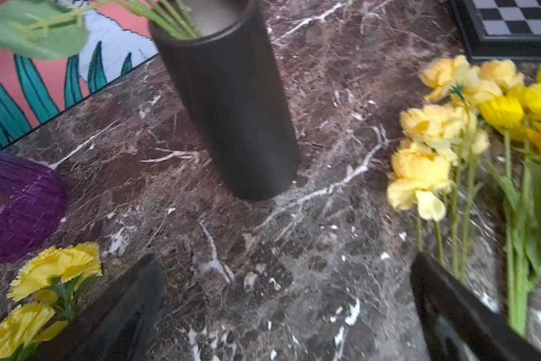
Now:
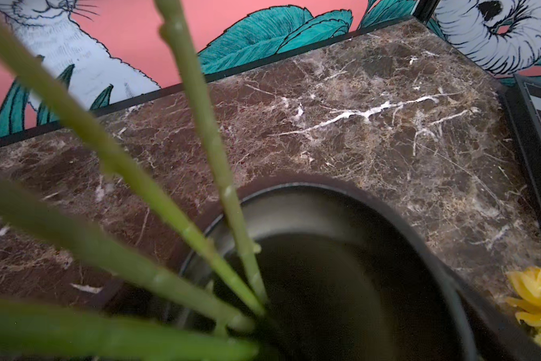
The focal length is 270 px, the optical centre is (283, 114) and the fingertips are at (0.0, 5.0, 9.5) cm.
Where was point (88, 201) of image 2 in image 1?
[136, 120]
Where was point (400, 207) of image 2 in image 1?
[352, 68]
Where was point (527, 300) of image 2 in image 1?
[431, 86]
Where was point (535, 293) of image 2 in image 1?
[432, 77]
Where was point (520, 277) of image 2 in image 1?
[425, 73]
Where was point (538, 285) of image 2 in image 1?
[433, 71]
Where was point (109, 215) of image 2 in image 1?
[152, 123]
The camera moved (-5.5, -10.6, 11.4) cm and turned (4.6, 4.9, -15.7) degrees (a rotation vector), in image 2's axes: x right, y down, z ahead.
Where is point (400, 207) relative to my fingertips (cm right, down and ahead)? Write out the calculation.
Same point in image 1: (352, 68)
Lens distortion: small, but non-square pixels can throw off triangulation
Depth by eye ≈ 30.8 cm
Right of the camera ≈ 13.4 cm
Down from the camera ≈ 10.0 cm
Offset = (right, down, depth) − fingertips = (13.4, 10.0, 30.8) − (0.0, 5.0, 9.5) = (13.4, 5.0, 21.3) cm
Would closing now pinch that exact spot? no
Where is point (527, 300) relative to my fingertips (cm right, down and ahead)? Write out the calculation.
Same point in image 1: (431, 86)
Lens distortion: small, but non-square pixels can throw off triangulation
Depth by eye ≈ 22.3 cm
Right of the camera ≈ 20.3 cm
Down from the camera ≈ 14.4 cm
Offset = (right, down, depth) − fingertips = (20.3, 14.4, 22.3) − (0.0, 5.0, 9.5) = (20.3, 9.4, 12.8) cm
Would closing now pinch that exact spot? no
